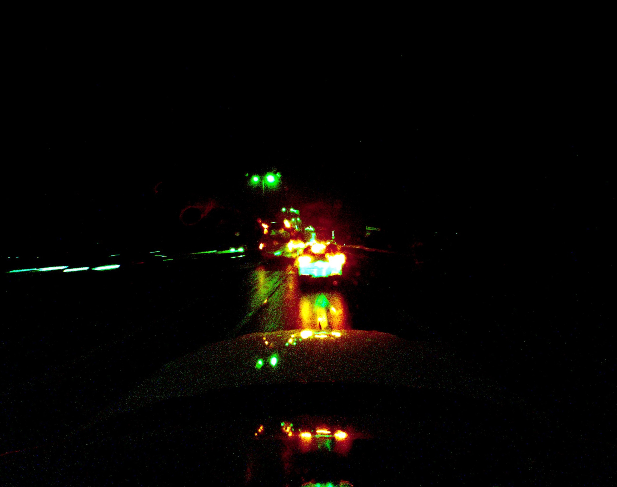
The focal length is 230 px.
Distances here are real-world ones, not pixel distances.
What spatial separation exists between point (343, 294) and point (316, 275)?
1.74 m

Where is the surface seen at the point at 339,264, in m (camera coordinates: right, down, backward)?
(0.96, 0.80, -8.43)

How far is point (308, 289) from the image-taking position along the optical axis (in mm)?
7765

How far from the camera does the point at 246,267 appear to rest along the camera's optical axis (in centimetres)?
1445

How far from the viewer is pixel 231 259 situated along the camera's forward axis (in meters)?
17.9

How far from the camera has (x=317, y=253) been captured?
27.7ft

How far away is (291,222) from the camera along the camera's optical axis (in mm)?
18279

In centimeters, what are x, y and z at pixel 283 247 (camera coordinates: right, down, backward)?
(-233, 38, -1811)

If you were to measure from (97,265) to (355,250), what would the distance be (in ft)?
96.3

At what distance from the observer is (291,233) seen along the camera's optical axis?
18111 millimetres

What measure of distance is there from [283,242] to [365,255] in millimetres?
10533

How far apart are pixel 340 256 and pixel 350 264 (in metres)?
7.00

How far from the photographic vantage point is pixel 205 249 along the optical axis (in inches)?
1388

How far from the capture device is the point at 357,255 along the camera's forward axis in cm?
2797

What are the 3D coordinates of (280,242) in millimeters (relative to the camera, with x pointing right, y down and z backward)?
(-2525, 26, -18093)

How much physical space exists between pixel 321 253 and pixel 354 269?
5.12 meters

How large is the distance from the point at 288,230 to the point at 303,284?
1022 cm

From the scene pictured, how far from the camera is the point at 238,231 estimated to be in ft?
259
